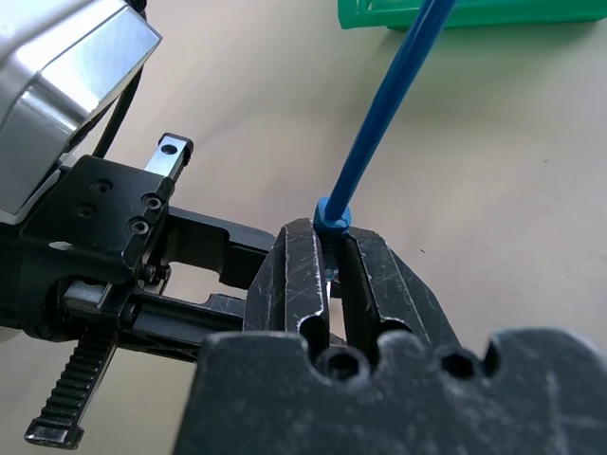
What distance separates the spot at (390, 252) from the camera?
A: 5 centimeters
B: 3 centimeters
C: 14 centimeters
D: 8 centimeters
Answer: D
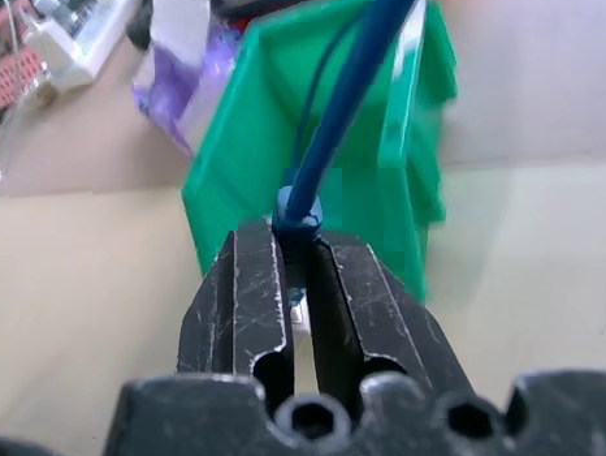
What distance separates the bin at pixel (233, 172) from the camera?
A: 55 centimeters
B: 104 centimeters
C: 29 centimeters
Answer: C
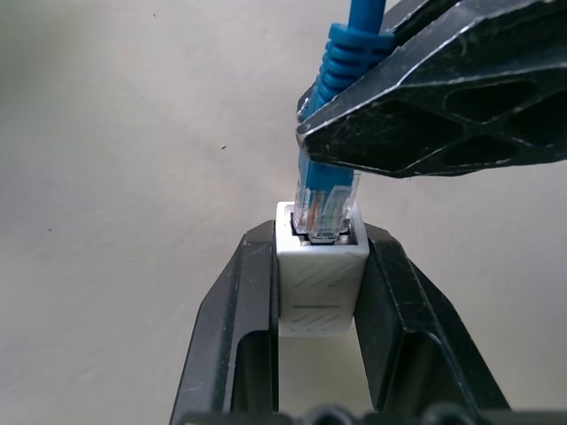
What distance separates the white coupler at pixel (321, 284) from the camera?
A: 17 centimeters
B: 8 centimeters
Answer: B
